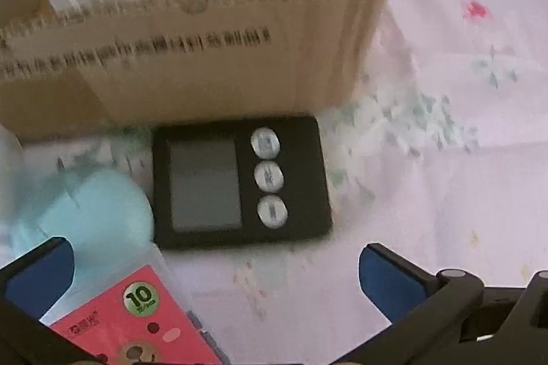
How wide is the black timer, for grasping purposes? In m, please. Leave out the unit.
=> 0.07
dist the cardboard box at [284, 46] to the black timer at [231, 183]? In m, please. Leave out the unit.
=> 0.06
